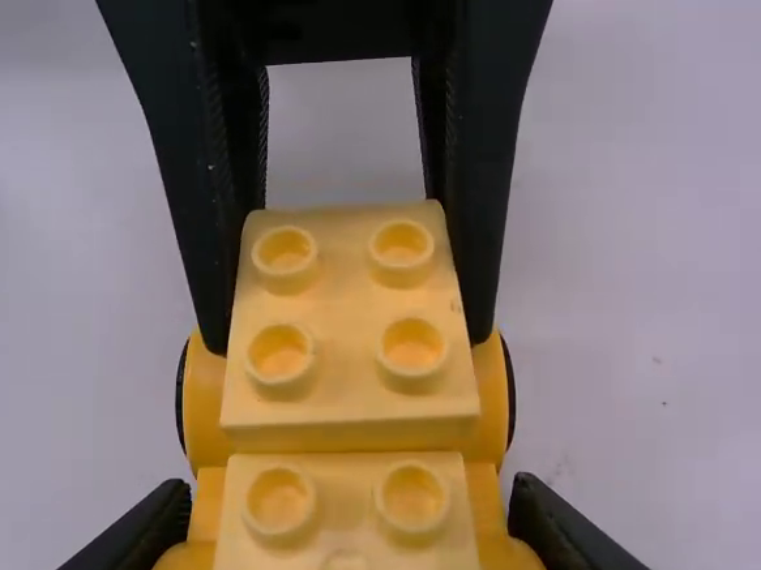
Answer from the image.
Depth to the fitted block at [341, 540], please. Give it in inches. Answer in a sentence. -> From the lens, the fitted block at [341, 540] is about 2.3 inches away.
